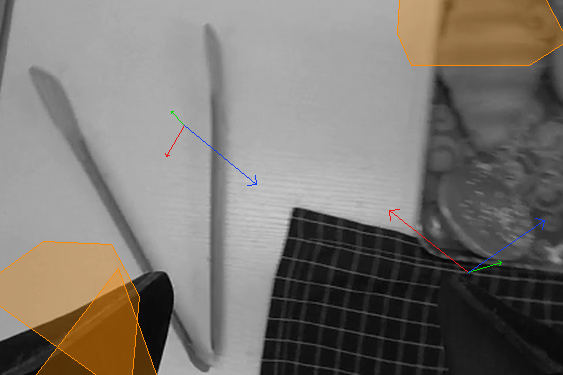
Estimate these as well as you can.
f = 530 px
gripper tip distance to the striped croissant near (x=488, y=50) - 12.2 in
